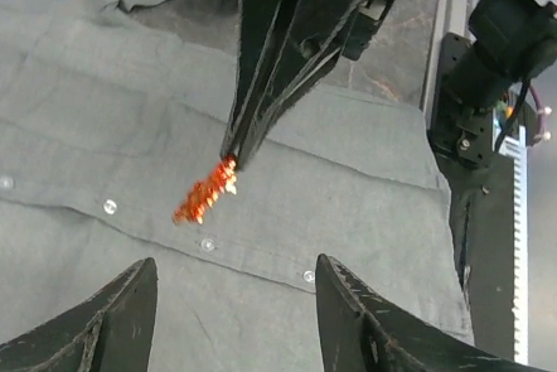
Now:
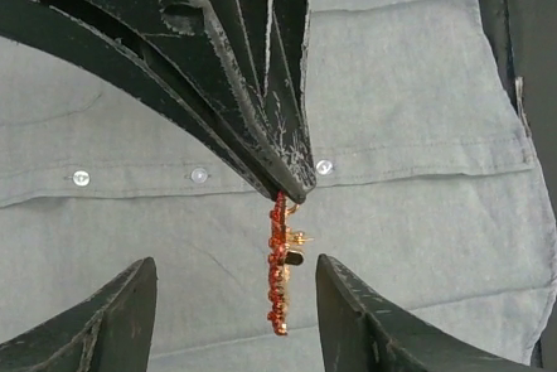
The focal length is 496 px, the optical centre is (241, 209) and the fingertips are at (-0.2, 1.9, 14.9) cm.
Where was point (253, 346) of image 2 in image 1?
out of view
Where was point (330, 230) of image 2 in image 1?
[301, 328]
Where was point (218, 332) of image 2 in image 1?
out of view
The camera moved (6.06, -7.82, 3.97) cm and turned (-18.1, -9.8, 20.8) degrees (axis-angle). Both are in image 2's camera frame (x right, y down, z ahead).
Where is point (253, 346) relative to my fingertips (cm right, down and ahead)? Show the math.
Match in image 1: out of view, so can't triangulate
Estimated depth ≈ 33.8 cm
Right of the camera = (x − centre x) × depth / focal length = (253 − 241) × 33.8 / 496 = 0.8 cm
Down from the camera = (y − centre y) × depth / focal length = (346 − 209) × 33.8 / 496 = 9.3 cm
Offset = (right, down, depth) − fingertips = (0.8, 9.3, 33.8) − (-0.2, 1.9, 14.9) = (1.0, 7.4, 18.9) cm
Is that point where the fingertips would close? no
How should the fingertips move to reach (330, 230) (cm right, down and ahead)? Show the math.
Match in image 1: (301, 328)
Lens distortion: small
With the camera's turn undone = (301, 328) rotated by (18.1, 9.8, -20.8) degrees = (398, 128)
Shift in y = 128 − 230 = -102 px
Pixels from centre = 128 − 209 = -81 px
Depth = (focal length × move down − pixels from centre × move ahead) / shift = (496 × (-7.82) − (-81) × 3.97) / (-102) = (-3878.72 − (-321.57)) / (-102) = -3557.15 / (-102) = 34.9 cm
Right of the camera = (x − centre x) × depth / focal length = (330 − 241) × 34.9 / 496 = 6.3 cm
Down from the camera = (y − centre y) × depth / focal length = (230 − 209) × 34.9 / 496 = 1.5 cm
Offset = (right, down, depth) − fingertips = (6.3, 1.5, 34.9) − (-0.2, 1.9, 14.9) = (6.5, -0.4, 20.0) cm
Is that point where the fingertips would close? no
